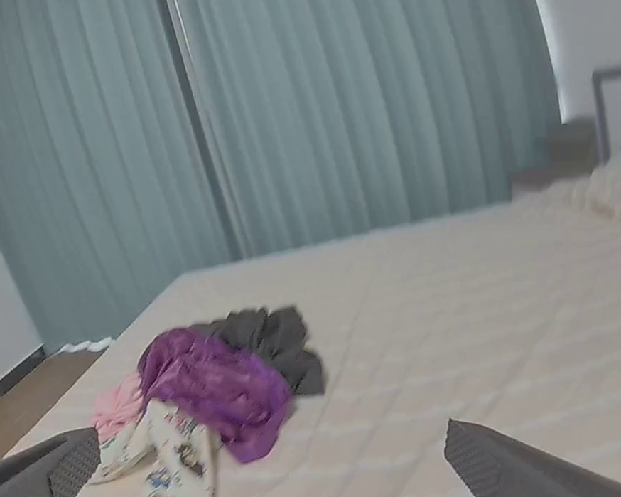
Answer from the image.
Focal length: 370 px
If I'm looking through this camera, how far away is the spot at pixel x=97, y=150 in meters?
1.67 m
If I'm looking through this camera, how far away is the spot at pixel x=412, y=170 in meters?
1.69 m
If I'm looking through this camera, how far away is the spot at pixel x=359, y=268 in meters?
1.13 m
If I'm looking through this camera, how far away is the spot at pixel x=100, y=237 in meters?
1.81 m
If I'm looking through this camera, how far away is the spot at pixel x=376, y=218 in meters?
1.75 m
